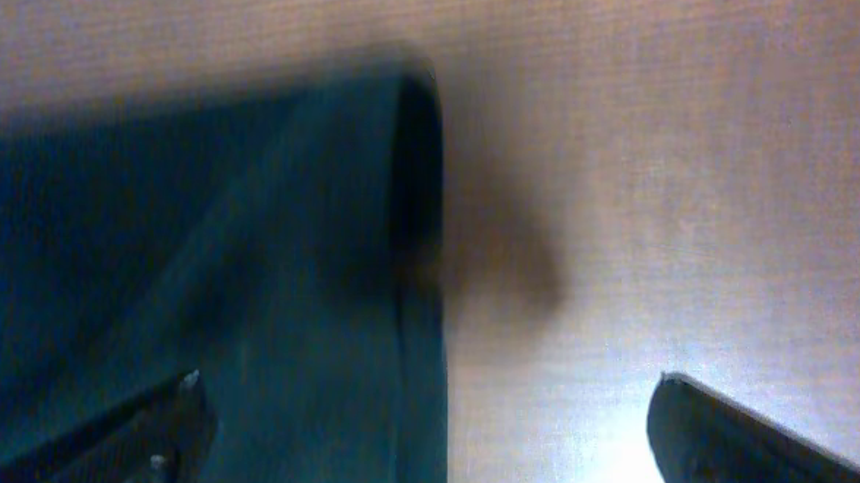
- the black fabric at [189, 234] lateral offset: Left: 0.069 m
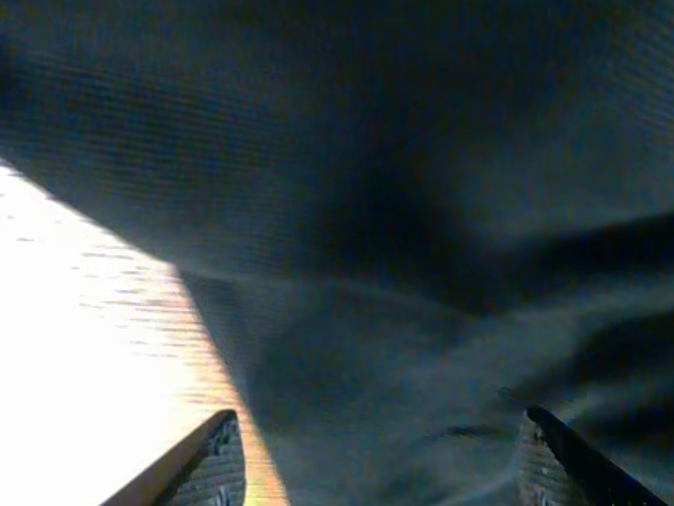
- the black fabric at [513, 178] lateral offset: Right: 0.023 m
